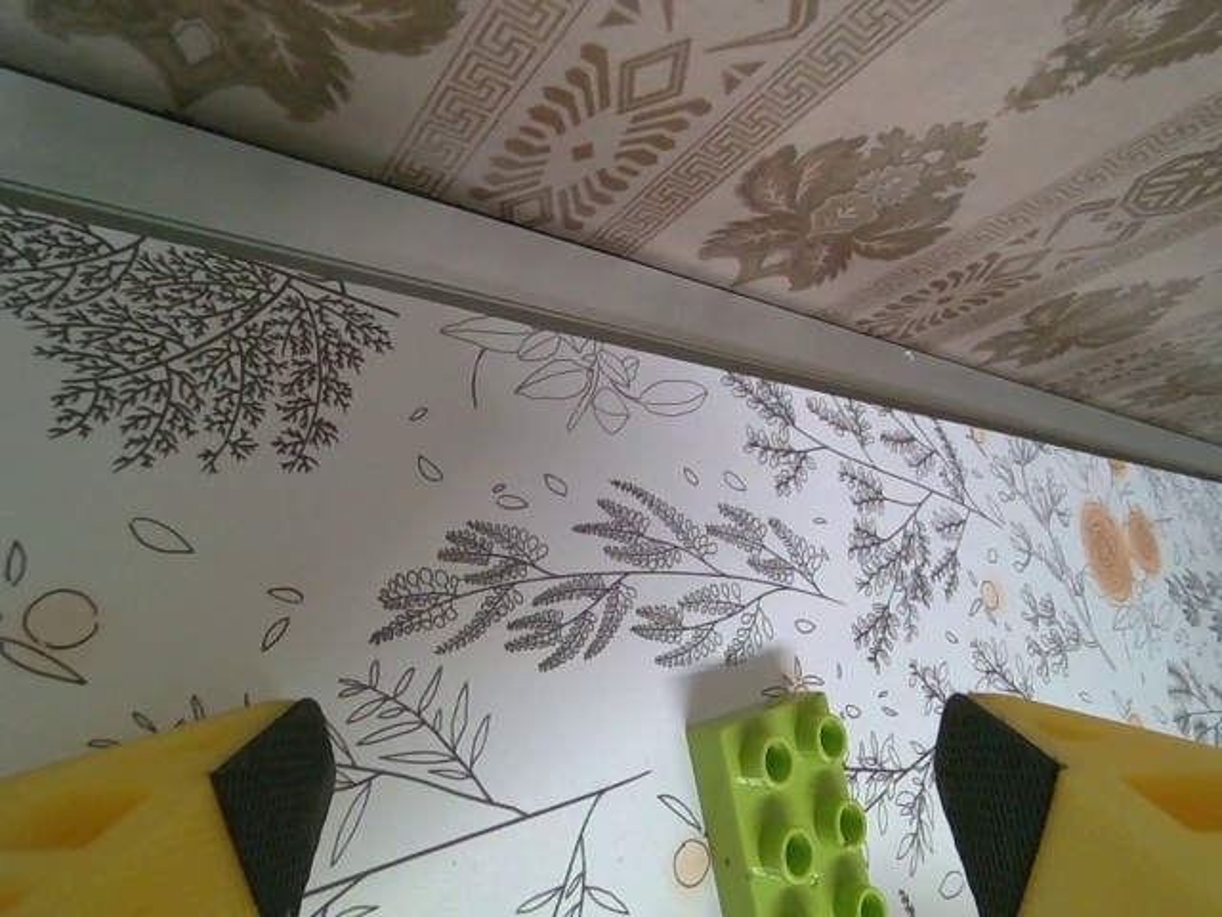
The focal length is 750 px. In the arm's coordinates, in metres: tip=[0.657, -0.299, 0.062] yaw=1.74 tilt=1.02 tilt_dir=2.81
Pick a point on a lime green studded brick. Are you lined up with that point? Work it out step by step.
Lime green studded brick: pixel (793, 812)
Where the gripper would land if lowered vertically: (499, 740)
Offset right in the image: about 0.057 m
Offset up in the image: about -0.013 m
Image right, in the arm's axes = (cos(yaw), sin(yaw)) = (cos(1.74), sin(1.74)) = (-0.168, 0.986)
Image up, in the arm's axes = (-sin(yaw), cos(yaw)) = (-0.986, -0.168)
Move = offset right * image right + offset up * image up = 0.057 * (-0.168, 0.986) + (-0.013) * (-0.986, -0.168) = (0.003, 0.058) m
Goal = tip + move = (0.657, -0.299) + (0.003, 0.058) = (0.660, -0.241) m
Distance to move = sqrt(0.003^2 + 0.058^2) = 0.058 m
Lined up (within 0.02 m)? 0.058 >= 0.02, so no
